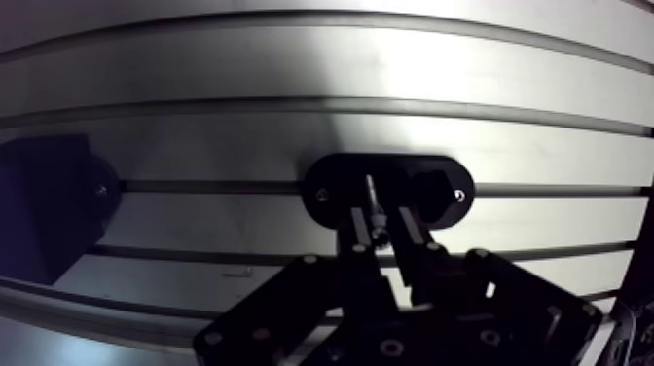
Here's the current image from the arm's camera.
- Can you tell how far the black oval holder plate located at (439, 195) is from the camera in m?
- Roughly 0.204m.
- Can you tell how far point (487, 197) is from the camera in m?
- Roughly 0.225m.
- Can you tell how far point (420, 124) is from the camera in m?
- Roughly 0.210m.
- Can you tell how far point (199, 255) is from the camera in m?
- Roughly 0.245m.
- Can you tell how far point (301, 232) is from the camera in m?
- Roughly 0.232m.
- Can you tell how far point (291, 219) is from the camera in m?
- Roughly 0.230m.
